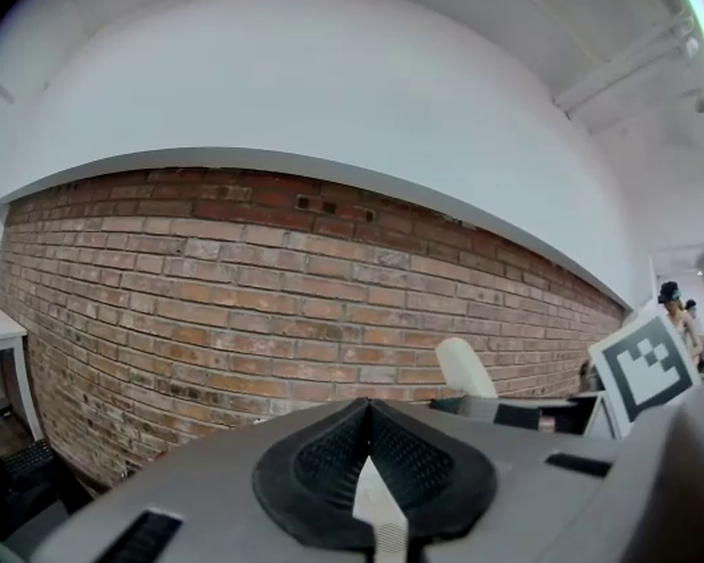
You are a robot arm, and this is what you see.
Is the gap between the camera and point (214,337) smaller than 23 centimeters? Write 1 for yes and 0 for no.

0

